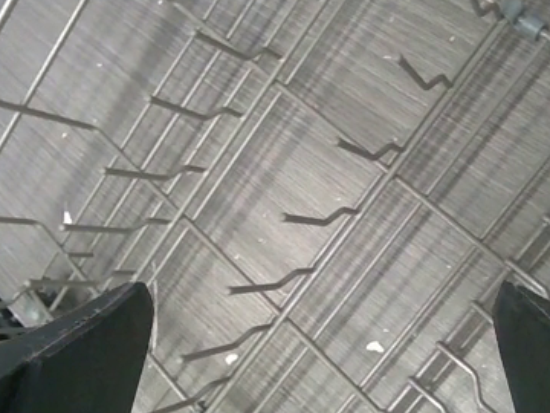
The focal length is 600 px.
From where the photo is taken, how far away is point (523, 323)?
0.410 ft

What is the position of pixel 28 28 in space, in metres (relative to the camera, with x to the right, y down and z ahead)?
(-0.214, -0.155, 0.547)

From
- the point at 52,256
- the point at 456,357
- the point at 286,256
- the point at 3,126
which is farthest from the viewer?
the point at 3,126

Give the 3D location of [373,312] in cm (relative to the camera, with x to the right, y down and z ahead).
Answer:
(6.3, 6.7, 37.3)

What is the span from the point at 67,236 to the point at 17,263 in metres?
0.065

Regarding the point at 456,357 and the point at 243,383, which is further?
the point at 243,383

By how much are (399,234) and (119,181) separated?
0.760 feet

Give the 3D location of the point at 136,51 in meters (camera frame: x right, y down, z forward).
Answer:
(-0.107, -0.121, 0.485)

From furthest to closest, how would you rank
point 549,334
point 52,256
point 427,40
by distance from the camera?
point 52,256 → point 427,40 → point 549,334

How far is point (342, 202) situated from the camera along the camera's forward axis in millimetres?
390

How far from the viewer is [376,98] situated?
0.384 meters

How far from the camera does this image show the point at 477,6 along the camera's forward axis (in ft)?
1.143

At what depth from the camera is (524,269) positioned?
33.0 cm

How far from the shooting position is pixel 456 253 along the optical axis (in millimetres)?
351

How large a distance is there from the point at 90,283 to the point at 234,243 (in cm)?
12.2

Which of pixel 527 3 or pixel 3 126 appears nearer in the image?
pixel 527 3

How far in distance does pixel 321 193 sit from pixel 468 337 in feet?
0.429

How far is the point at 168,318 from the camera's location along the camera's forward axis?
44.8 centimetres

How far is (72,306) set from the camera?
0.486 m

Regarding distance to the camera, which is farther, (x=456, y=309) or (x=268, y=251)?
(x=268, y=251)

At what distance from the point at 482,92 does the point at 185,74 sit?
0.221 meters

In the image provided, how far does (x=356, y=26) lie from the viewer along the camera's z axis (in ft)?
1.297

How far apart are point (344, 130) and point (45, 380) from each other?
31.6cm
